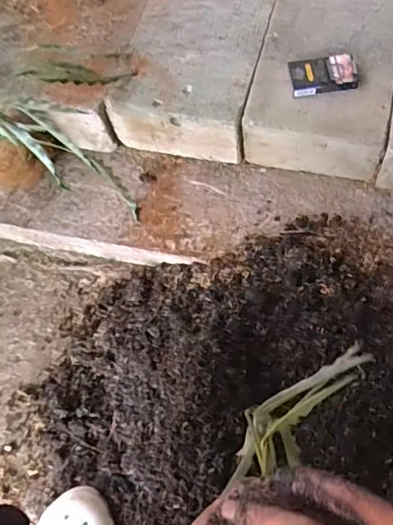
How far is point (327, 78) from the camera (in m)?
0.70
